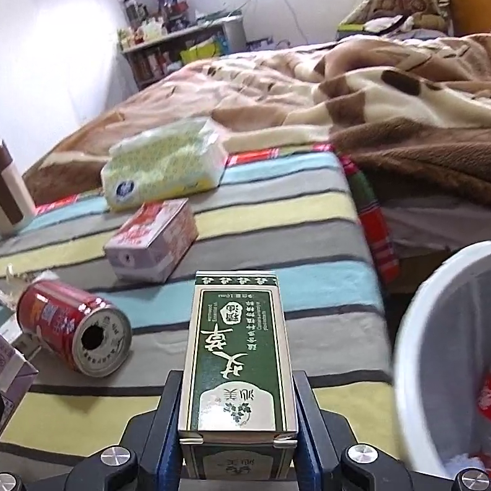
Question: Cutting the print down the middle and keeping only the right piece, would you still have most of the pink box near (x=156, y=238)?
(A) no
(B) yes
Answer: A

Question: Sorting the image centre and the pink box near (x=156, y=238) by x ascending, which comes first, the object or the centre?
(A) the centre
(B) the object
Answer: B

